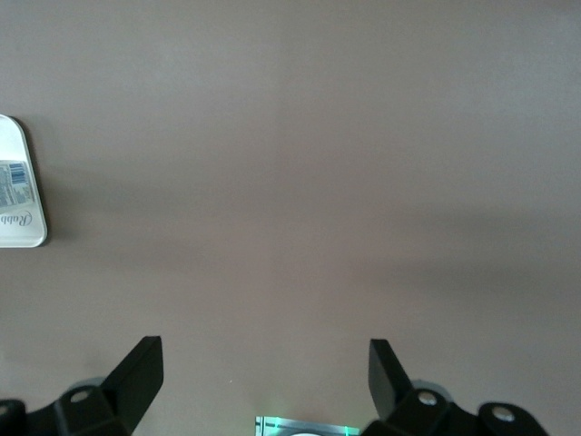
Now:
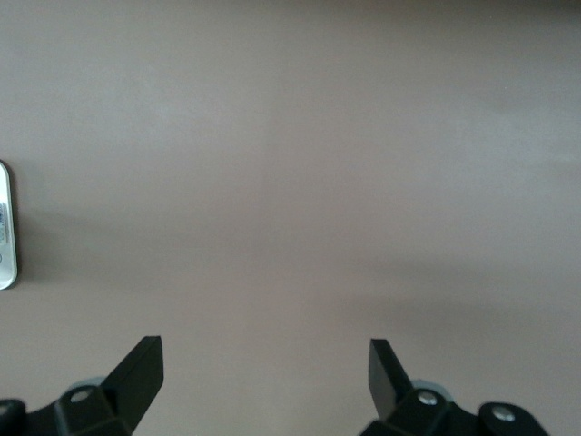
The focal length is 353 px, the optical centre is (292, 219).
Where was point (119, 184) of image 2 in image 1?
[130, 134]
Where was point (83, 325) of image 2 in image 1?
[114, 279]
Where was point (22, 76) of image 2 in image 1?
[19, 24]
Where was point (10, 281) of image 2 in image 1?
[41, 238]
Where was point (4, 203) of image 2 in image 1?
[24, 161]
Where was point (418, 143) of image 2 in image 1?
[455, 60]
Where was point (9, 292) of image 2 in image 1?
[42, 249]
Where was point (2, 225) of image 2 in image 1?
[26, 184]
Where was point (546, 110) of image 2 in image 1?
out of view
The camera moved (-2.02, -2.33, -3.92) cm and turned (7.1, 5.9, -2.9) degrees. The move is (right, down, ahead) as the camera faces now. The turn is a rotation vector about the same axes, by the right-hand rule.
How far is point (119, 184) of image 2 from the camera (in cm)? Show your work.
In image 1: (130, 134)
Lens distortion: small
Without the rotation = (130, 134) rotated by (-7.1, -5.9, 2.9) degrees = (92, 167)
Parallax in x = 92 − 119 = -27 px
Pixels from centre = 92 − 292 = -200 px
Depth = (focal length × move right − pixels from centre × move ahead) ÷ parallax = (353 × (-2.02) − (-200) × (-3.92)) ÷ (-27) = (-713.06 − 784) ÷ (-27) = -1497.06 ÷ (-27) = 55.4 cm
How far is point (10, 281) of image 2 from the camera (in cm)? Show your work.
In image 1: (41, 238)
Lens distortion: small
Without the rotation = (41, 238) rotated by (-7.1, -5.9, 2.9) degrees = (-24, 271)
Parallax in x = -24 − 10 = -34 px
Pixels from centre = -24 − 292 = -316 px
Depth = (focal length × move right − pixels from centre × move ahead) ÷ parallax = (353 × (-2.02) − (-316) × (-3.92)) ÷ (-34) = (-713.06 − 1238.72) ÷ (-34) = -1951.78 ÷ (-34) = 57.4 cm
